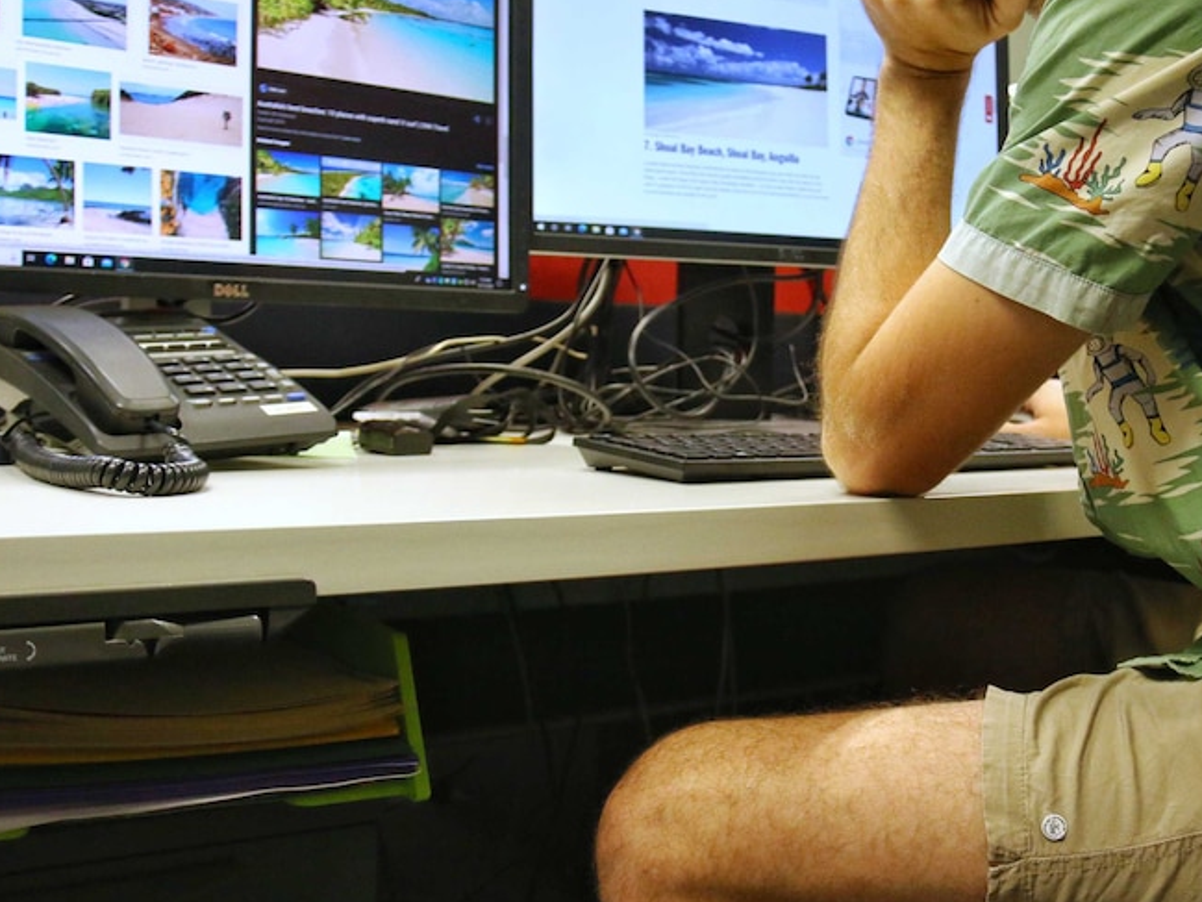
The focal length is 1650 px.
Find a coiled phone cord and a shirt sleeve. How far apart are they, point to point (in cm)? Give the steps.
Coiled phone cord: at (108, 467), depth ≈ 105.8 cm
Shirt sleeve: at (1112, 147), depth ≈ 105.1 cm
Difference across the image ≈ 67.5 cm
Depth difference = 105.8 - 105.1 = 0.7 cm
Straight-line distance = √(difference across the image² + depth difference²) = √(67.5² + 0.7²) = 67.5 cm
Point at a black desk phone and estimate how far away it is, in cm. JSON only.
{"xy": [139, 386], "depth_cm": 114.9}
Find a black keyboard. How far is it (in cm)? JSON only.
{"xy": [771, 452], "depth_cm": 127.2}
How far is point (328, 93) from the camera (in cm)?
144.8
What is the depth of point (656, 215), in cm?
172.8
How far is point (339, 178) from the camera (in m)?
1.454
